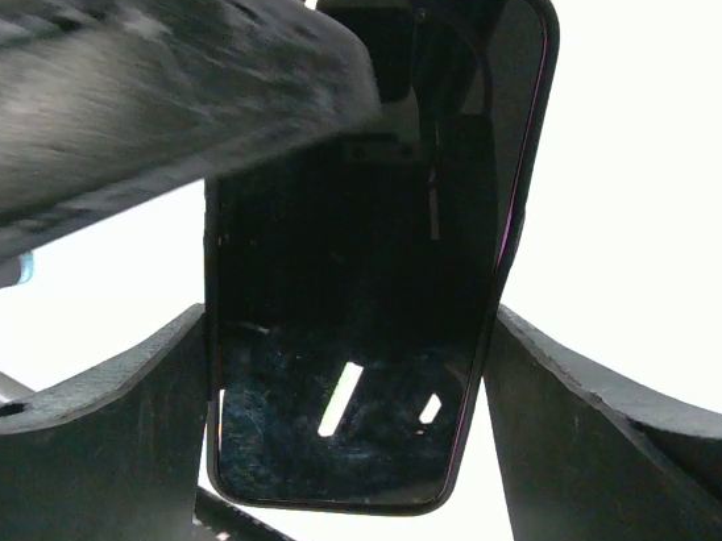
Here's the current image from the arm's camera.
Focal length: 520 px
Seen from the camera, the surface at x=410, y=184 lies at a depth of 4.9 in.
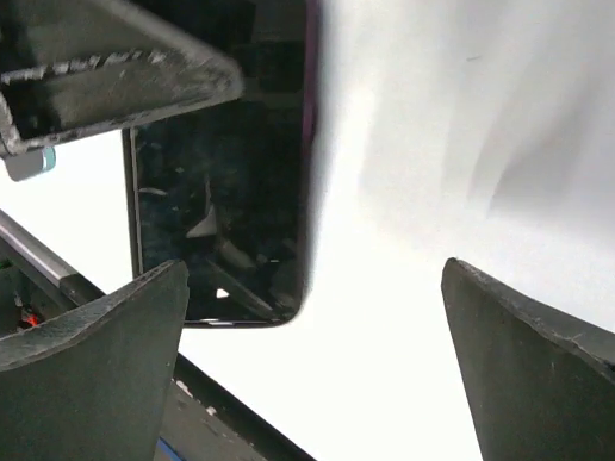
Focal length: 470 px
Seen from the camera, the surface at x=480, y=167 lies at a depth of 6.3 in.
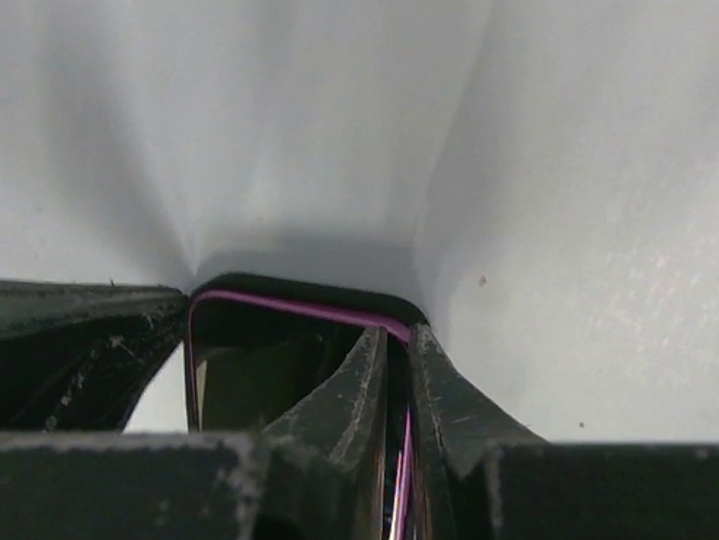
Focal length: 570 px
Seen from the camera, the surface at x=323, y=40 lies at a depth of 6.0 in.
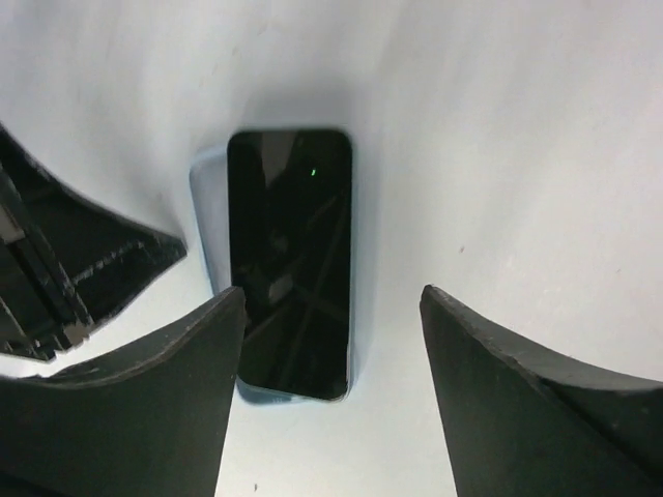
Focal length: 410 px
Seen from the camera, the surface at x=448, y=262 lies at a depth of 8.6 in.
